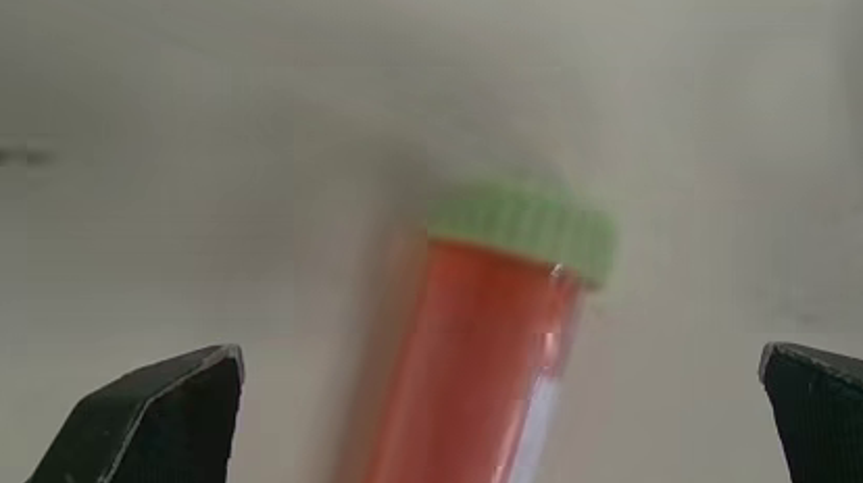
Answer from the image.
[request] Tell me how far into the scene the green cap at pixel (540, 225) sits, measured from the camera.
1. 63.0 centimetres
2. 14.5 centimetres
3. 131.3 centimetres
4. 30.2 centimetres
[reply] 2. 14.5 centimetres
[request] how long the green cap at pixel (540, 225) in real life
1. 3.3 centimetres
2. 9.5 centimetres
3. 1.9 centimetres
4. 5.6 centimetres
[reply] 1. 3.3 centimetres
